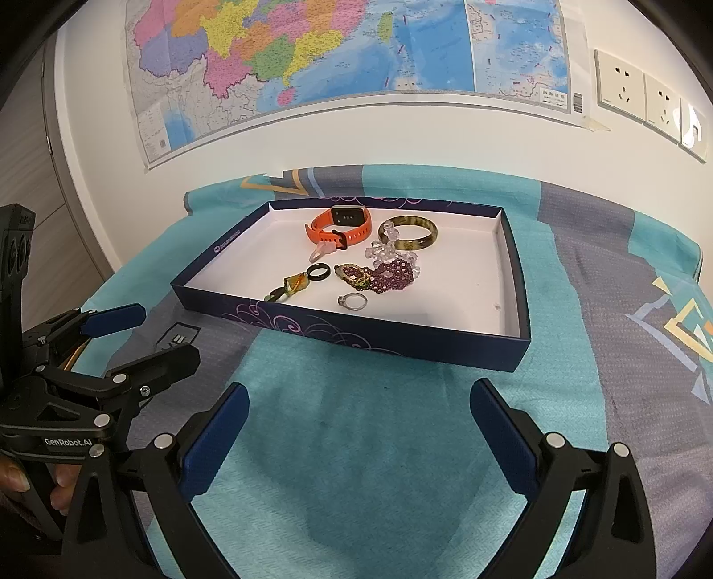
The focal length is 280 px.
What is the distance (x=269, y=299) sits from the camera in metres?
0.215

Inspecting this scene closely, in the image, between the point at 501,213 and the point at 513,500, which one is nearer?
the point at 513,500

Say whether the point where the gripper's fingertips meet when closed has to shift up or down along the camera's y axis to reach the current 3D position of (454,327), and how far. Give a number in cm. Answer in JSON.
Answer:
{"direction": "up", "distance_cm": 2.3}

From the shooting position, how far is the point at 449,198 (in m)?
0.337

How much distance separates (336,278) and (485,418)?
0.178 meters

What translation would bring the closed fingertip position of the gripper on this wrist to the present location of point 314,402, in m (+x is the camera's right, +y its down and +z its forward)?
(-0.027, 0.020, 0.027)

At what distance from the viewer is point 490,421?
0.088 m

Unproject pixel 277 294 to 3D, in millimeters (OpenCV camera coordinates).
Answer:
(-67, -12, 221)

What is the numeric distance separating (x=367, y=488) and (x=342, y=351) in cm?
9.2

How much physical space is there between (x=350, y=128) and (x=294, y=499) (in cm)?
42.8

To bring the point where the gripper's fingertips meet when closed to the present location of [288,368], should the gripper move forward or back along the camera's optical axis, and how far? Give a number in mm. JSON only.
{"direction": "forward", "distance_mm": 48}

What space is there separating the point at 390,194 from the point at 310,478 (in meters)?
0.359

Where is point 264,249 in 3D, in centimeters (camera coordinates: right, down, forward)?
(-10.8, -6.8, 29.9)

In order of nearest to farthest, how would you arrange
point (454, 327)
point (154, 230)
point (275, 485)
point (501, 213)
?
point (275, 485), point (454, 327), point (501, 213), point (154, 230)

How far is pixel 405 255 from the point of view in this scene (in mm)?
237

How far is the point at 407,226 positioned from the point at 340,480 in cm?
26.0

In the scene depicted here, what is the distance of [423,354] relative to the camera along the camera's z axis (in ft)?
0.533

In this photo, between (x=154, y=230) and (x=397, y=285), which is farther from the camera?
(x=154, y=230)

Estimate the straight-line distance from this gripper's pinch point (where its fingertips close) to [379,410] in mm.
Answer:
30

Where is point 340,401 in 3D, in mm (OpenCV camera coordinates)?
(-11, 55, 155)

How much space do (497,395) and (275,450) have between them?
0.390 ft

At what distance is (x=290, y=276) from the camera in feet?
0.777

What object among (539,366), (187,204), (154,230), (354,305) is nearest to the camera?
(539,366)

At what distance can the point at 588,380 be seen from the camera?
0.424 ft

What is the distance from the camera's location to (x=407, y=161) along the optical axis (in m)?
0.347

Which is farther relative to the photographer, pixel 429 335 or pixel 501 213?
pixel 501 213

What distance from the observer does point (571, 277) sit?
200mm
